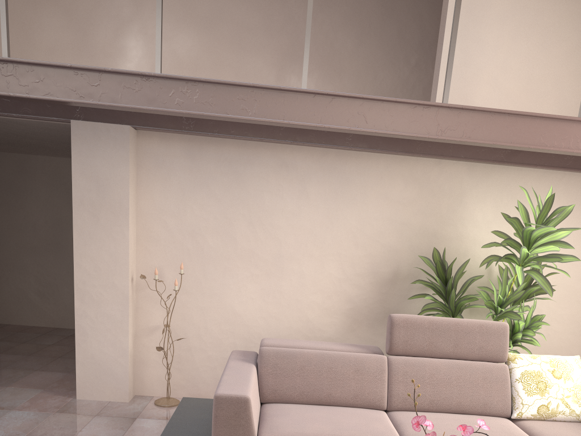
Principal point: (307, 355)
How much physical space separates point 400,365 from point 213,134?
2.16 m

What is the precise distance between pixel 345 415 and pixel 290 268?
1522 millimetres

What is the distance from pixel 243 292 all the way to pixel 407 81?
3.18m

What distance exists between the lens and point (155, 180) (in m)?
3.83

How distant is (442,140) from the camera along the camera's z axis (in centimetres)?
320

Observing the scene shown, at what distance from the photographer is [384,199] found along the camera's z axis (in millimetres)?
3948

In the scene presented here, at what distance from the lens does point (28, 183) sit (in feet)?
19.8

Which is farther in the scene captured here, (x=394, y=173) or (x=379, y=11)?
(x=379, y=11)

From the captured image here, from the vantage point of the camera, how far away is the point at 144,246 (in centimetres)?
394

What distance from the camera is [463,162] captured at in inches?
154

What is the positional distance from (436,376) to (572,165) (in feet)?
7.03

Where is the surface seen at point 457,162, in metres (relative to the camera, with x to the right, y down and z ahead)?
(1.14, -1.47, 3.91)

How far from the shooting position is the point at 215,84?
3.06 m

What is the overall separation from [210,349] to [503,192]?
2.61 metres

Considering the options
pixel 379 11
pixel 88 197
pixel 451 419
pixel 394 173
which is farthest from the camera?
pixel 379 11

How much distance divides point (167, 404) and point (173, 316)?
0.69 metres

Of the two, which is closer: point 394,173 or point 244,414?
point 244,414

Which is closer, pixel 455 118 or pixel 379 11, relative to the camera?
pixel 455 118

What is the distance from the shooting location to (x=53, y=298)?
6.35 meters

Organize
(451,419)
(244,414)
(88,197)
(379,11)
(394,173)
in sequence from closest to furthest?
(244,414), (451,419), (88,197), (394,173), (379,11)

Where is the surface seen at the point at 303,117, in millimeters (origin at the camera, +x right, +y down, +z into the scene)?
(-28, -1447, 3126)

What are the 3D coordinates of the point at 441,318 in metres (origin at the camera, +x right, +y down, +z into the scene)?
(0.85, -0.23, 3.28)

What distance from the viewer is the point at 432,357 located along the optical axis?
329cm
